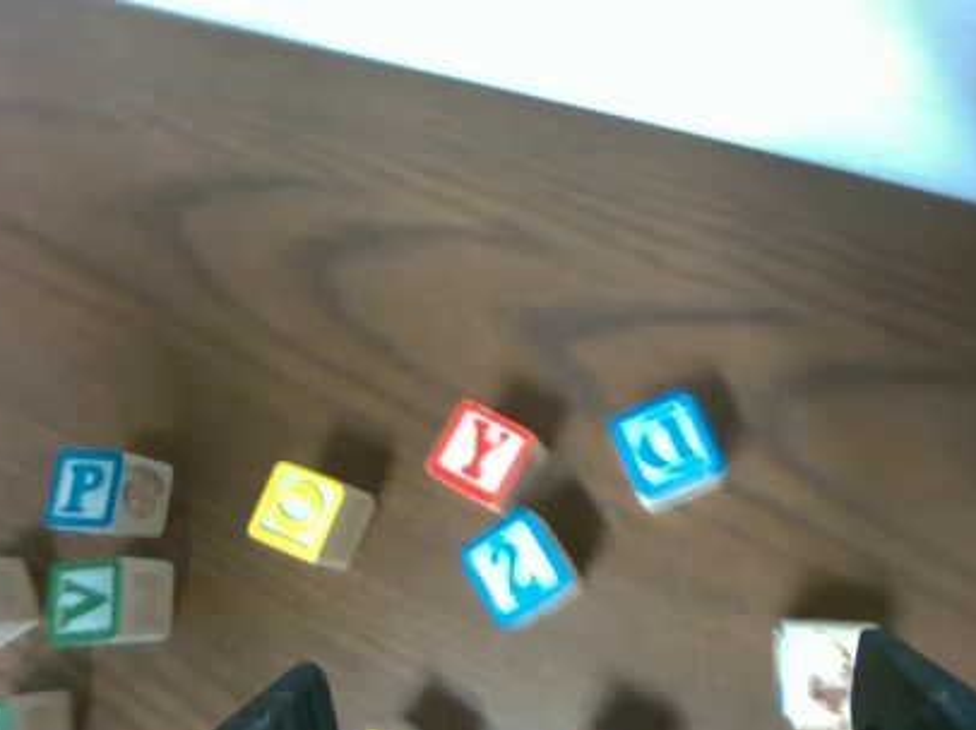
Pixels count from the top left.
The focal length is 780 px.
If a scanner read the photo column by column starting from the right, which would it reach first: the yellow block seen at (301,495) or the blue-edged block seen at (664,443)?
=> The blue-edged block
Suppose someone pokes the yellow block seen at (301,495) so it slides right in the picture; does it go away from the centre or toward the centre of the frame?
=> Toward the centre
